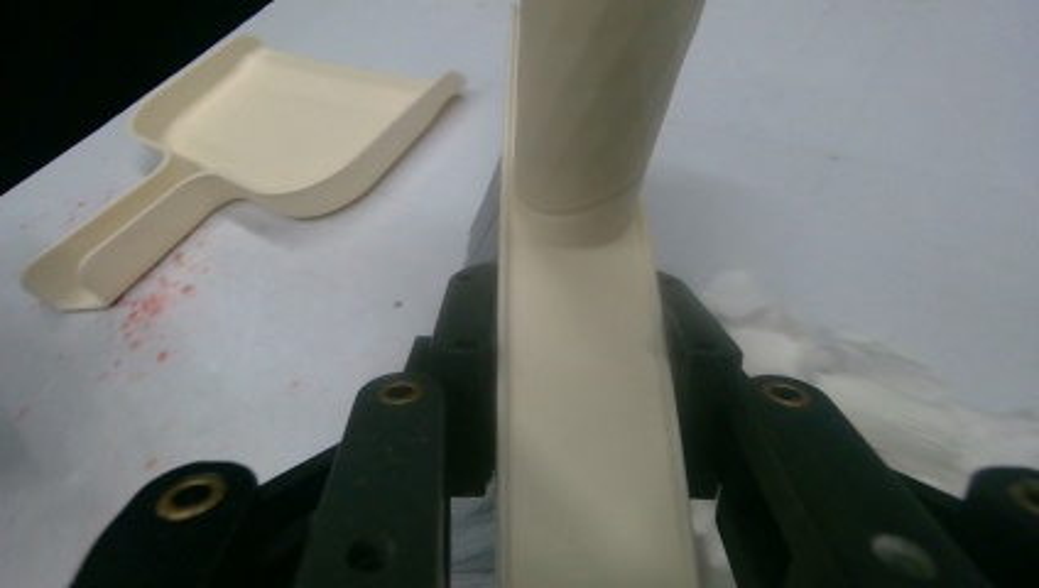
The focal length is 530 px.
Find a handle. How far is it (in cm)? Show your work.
Location: (91, 265)
Opposite edges: (48, 302), (200, 171)
Apparent size = √((200 − 48)² + (302 − 171)²) = 201 px
Actual size ≈ 8.5 cm
Depth = focal length × actual size / apparent size = 530 × 8.5 / 201 = 22.4 cm
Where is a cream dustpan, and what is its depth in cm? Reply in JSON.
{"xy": [280, 128], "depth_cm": 28.1}
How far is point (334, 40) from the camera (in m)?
0.329
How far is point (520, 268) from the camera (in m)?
0.094
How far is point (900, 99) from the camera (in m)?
0.194
